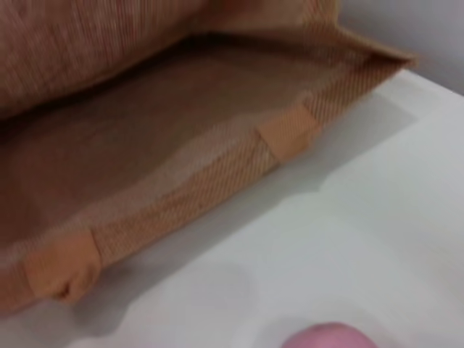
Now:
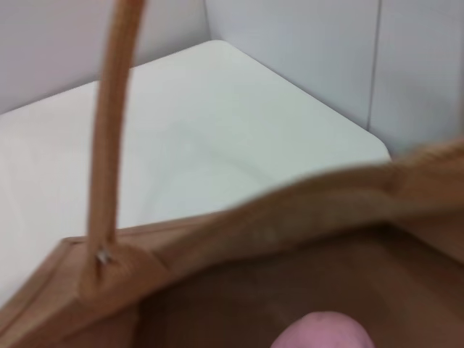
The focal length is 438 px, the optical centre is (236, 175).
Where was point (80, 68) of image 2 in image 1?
out of view
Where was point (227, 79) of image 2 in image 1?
out of view
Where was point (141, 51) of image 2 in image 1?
out of view
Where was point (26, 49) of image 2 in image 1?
out of view
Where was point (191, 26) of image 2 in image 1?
out of view
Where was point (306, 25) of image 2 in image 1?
out of view
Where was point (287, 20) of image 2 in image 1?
out of view
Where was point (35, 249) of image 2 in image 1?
out of view
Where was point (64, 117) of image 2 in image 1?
out of view
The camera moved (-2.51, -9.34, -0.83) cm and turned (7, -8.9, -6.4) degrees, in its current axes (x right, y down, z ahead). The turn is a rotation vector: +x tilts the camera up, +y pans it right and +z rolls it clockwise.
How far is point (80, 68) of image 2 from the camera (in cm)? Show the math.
In image 1: out of view, so can't triangulate
Depth: about 68.7 cm
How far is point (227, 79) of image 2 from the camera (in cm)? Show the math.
In image 1: out of view, so can't triangulate
Depth: about 65.0 cm
